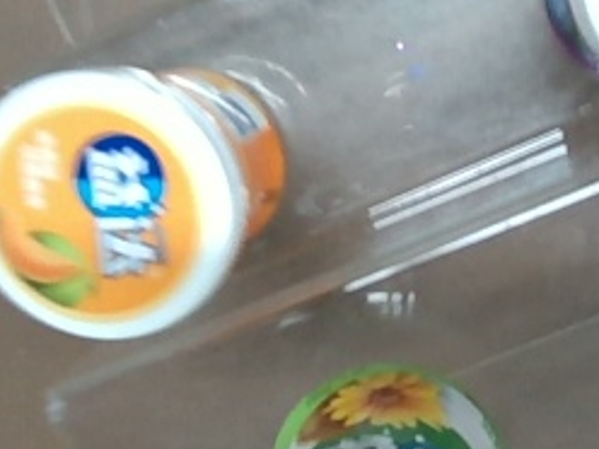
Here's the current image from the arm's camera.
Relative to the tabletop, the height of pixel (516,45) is 0.00 meters.
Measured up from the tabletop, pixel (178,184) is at 0.17 meters.
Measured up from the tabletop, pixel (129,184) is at 0.17 meters.
